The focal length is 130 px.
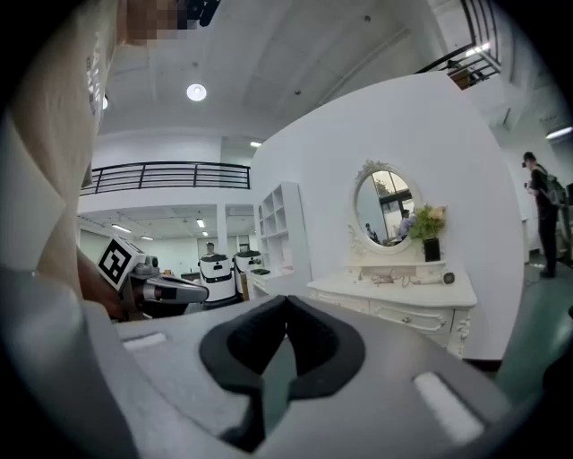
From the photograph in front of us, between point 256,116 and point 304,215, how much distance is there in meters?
4.23

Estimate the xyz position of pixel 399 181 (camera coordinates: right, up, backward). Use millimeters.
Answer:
(828, 338, -795)

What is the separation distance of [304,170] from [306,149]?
0.29 metres

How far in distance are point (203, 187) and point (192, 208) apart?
676 millimetres

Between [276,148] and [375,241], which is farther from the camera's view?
[276,148]

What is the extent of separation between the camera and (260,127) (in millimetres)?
3944

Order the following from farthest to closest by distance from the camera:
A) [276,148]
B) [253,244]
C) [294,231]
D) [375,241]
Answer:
[253,244], [276,148], [294,231], [375,241]

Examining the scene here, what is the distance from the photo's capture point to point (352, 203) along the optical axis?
3.633 feet

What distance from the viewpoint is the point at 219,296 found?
7.216ft

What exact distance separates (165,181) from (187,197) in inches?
32.27

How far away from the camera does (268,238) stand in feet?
7.23

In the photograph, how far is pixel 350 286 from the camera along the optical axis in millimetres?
806

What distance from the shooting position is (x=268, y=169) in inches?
104.71

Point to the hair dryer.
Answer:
[430, 279]

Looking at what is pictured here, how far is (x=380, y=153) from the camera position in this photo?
2.819ft

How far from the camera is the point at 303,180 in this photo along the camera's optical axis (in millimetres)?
1745

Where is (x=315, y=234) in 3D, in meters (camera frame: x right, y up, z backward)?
(0.344, -0.083, -1.603)

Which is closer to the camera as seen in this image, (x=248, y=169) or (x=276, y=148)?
(x=276, y=148)
